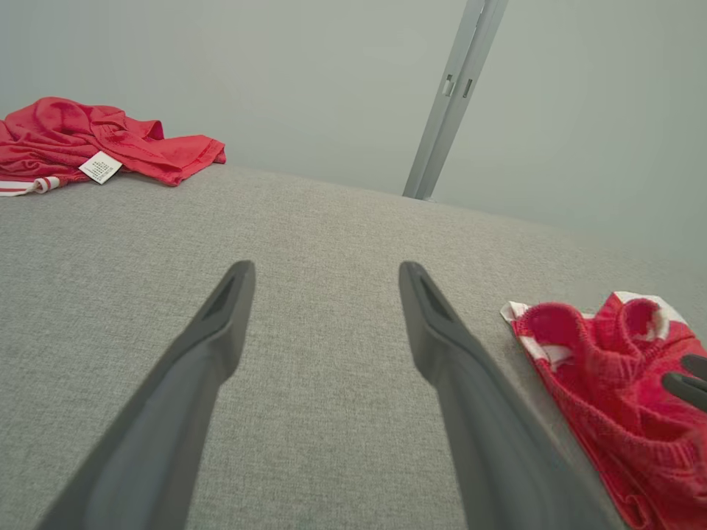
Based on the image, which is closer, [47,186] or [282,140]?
[47,186]

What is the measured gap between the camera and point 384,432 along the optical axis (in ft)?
0.664

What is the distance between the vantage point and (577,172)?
2.751 feet

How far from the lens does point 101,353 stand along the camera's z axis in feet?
0.624

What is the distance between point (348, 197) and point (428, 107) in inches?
15.83

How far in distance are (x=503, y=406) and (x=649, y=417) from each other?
207 mm

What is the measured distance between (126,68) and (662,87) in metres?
1.057

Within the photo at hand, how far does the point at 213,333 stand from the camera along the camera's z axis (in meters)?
0.076

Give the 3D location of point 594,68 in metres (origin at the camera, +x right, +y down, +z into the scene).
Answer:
(0.465, -0.382, 0.715)

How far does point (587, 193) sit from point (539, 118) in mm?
233

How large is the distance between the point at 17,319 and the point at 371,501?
0.224 meters

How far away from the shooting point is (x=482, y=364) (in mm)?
74

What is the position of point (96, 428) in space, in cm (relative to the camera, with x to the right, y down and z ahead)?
(-12.5, 8.0, 16.3)

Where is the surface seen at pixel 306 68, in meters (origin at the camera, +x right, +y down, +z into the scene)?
(-0.088, -0.374, 0.661)

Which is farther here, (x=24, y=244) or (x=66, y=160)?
(x=66, y=160)

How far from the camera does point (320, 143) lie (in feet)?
2.440

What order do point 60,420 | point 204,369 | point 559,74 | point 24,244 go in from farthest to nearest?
point 559,74 → point 24,244 → point 60,420 → point 204,369

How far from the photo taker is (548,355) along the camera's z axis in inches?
10.12

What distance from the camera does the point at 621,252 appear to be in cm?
50.4

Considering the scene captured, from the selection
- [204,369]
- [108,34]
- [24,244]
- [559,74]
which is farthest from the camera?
[559,74]

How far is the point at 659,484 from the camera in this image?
19.3 cm

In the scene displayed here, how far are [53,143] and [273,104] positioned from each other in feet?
1.493

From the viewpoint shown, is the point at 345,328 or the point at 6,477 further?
the point at 345,328
